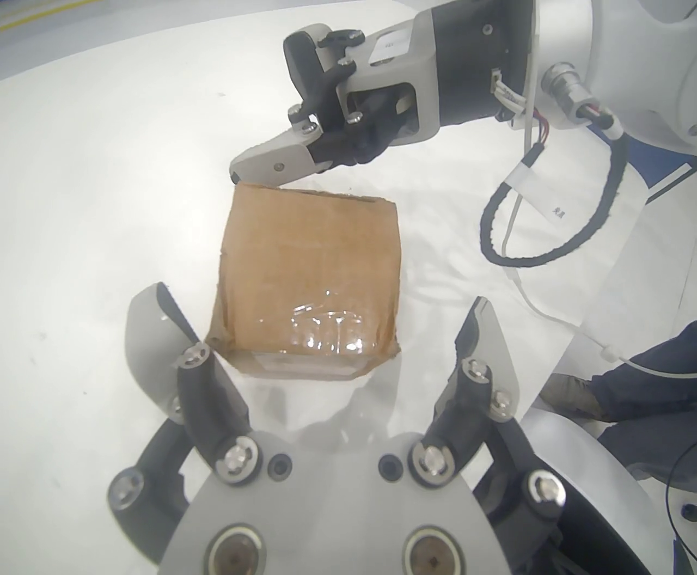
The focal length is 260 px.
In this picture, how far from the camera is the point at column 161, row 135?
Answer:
24.1 cm
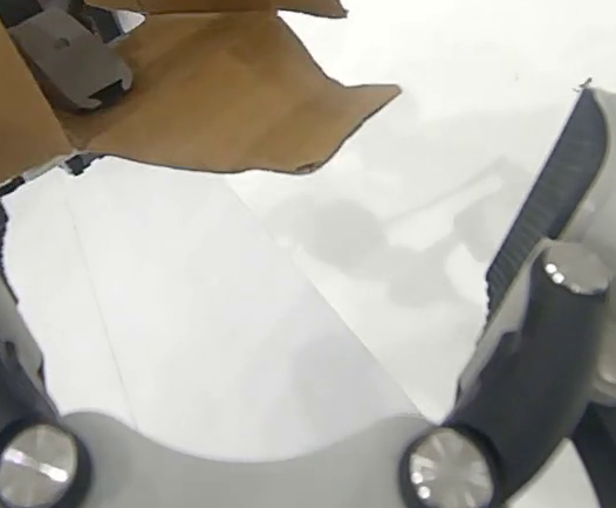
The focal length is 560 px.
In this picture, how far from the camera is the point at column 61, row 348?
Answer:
160.3 cm
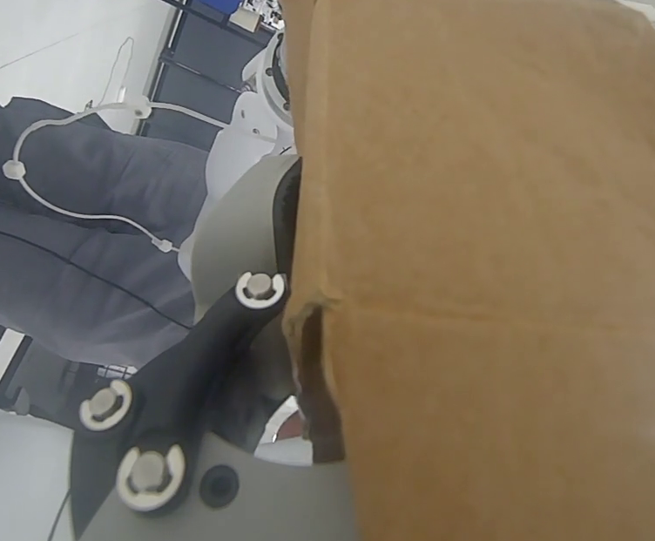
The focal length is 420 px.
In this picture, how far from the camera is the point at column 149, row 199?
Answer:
74.7 cm
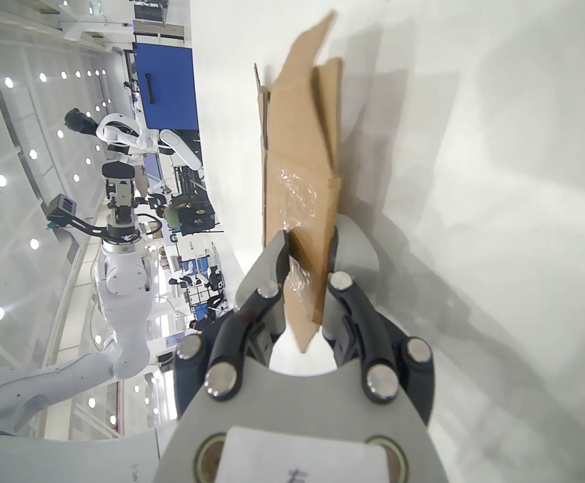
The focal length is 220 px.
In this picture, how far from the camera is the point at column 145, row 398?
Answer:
390.9 cm
